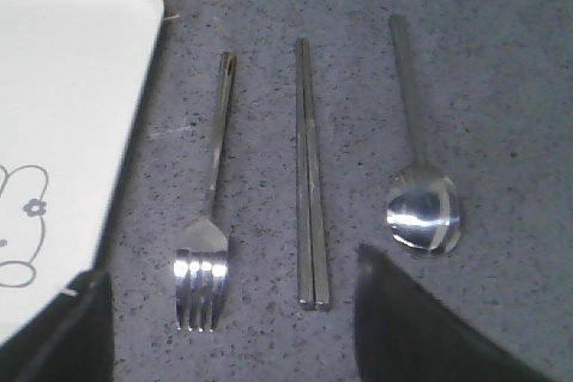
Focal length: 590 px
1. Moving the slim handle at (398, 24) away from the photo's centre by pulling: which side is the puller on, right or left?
right
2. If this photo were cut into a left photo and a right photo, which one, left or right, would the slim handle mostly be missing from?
left
